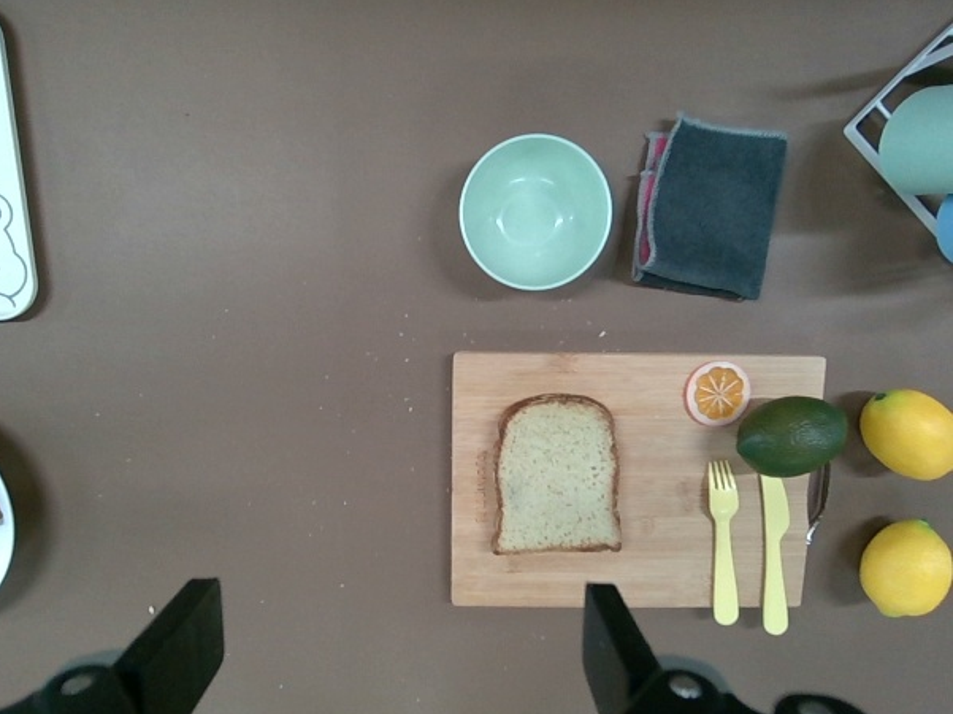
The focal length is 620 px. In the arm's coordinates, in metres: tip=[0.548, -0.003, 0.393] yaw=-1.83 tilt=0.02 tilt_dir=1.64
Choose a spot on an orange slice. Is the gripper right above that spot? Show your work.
Orange slice: pixel (719, 387)
Where the gripper would land: (441, 386)
Gap right in the picture ≈ 0.242 m
Gap up in the picture ≈ -0.003 m
Picture right, in the arm's axes = (cos(yaw), sin(yaw)) = (cos(-1.83), sin(-1.83)) = (-0.256, -0.967)
Picture up, in the arm's axes = (-sin(yaw), cos(yaw)) = (0.967, -0.256)
Move = gap right × picture right + gap up × picture up = 0.242 × (-0.256, -0.967) + (-0.003) × (0.967, -0.256) = (-0.065, -0.233) m
Target = tip + move = (0.548, -0.003) + (-0.065, -0.233) = (0.483, -0.236) m
Length of the move = √((-0.065)² + (-0.233)²) = 0.242 m
Lined up (within 0.02 m)? 0.242 ≥ 0.02, so no
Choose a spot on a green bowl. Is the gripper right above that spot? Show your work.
Green bowl: pixel (535, 200)
Where the gripper would land: (441, 386)
Gap right in the picture ≈ 0.081 m
Gap up in the picture ≈ 0.158 m
Picture right, in the arm's axes = (cos(yaw), sin(yaw)) = (cos(-1.83), sin(-1.83)) = (-0.256, -0.967)
Picture up, in the arm's axes = (-sin(yaw), cos(yaw)) = (0.967, -0.256)
Move = gap right × picture right + gap up × picture up = 0.081 × (-0.256, -0.967) + 0.158 × (0.967, -0.256) = (0.132, -0.119) m
Target = tip + move = (0.548, -0.003) + (0.132, -0.119) = (0.680, -0.122) m
Length of the move = √(0.132² + (-0.119)²) = 0.178 m
Lined up (within 0.02 m)? 0.178 ≥ 0.02, so no
